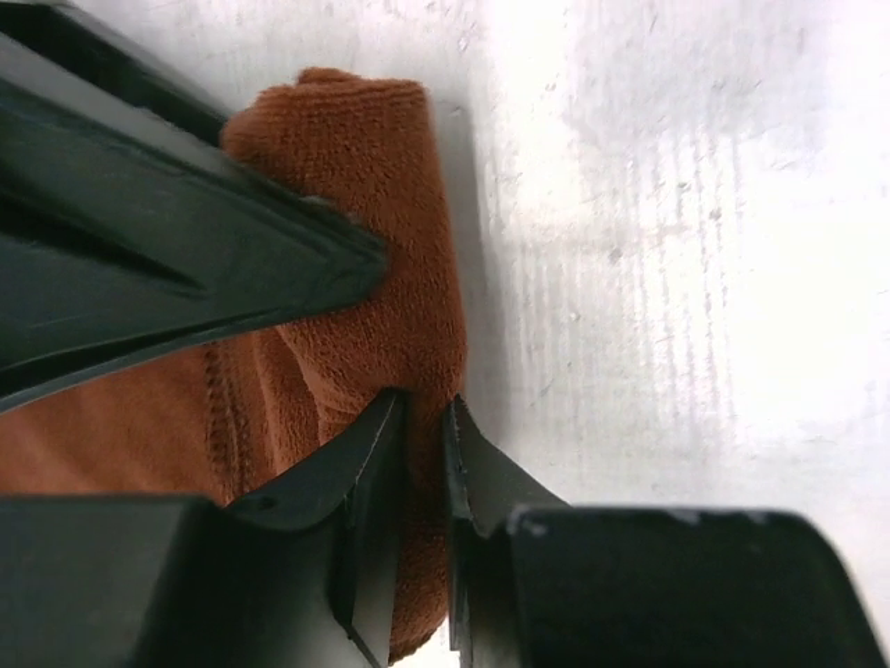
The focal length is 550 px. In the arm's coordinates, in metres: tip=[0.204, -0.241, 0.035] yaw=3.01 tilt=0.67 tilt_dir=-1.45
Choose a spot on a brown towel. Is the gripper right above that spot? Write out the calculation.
Brown towel: at (214, 418)
Spot straight below the gripper: (423, 403)
Offset right in the image ≈ -0.082 m
Offset up in the image ≈ -0.021 m
Image right, in the arm's axes = (cos(yaw), sin(yaw)) = (cos(3.01), sin(3.01)) = (-0.991, 0.131)
Image up, in the arm's axes = (-sin(yaw), cos(yaw)) = (-0.131, -0.991)
Move = offset right × image right + offset up × image up = -0.082 × (-0.991, 0.131) + (-0.021) × (-0.131, -0.991) = (0.084, 0.010) m
Goal = tip + move = (0.204, -0.241) + (0.084, 0.010) = (0.288, -0.231) m
Distance to move = √(0.084² + 0.010²) = 0.085 m
Lined up (within 0.02 m)? 0.085 ≥ 0.02, so no
